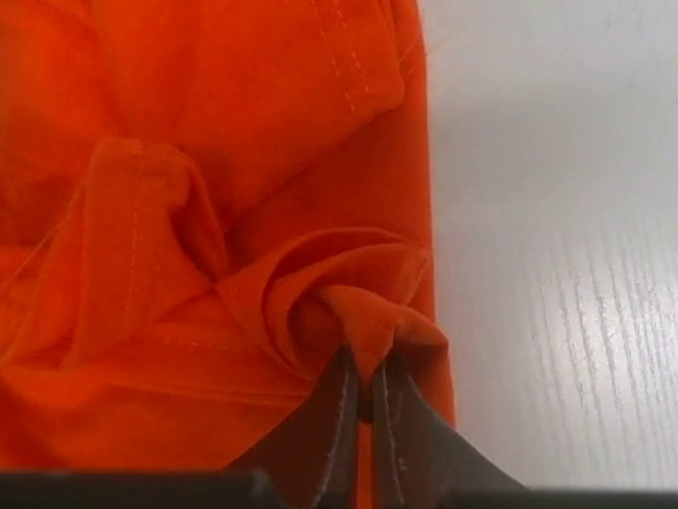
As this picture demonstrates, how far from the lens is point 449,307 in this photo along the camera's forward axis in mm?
215

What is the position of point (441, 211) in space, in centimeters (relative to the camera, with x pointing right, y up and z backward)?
(3.5, 1.4, -21.8)

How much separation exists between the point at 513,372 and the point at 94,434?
0.136 meters

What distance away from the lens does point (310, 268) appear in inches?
7.20

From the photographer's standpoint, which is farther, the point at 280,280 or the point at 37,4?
the point at 37,4

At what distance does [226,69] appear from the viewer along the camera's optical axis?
21.4cm

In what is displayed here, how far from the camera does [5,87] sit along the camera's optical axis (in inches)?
9.05

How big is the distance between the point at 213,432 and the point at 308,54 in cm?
12.2

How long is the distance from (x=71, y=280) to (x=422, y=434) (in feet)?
0.439

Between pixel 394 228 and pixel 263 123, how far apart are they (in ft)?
0.175

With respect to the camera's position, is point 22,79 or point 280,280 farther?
point 22,79

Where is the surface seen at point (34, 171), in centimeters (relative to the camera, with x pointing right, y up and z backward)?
(-10.4, 2.8, -22.9)

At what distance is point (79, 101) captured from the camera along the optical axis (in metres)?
0.225

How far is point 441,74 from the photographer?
0.221 meters

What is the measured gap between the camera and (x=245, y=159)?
0.213 m

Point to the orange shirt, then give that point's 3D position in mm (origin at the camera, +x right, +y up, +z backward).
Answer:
[148, 69], at (-61, 60, -217)

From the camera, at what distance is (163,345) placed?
20.1 cm
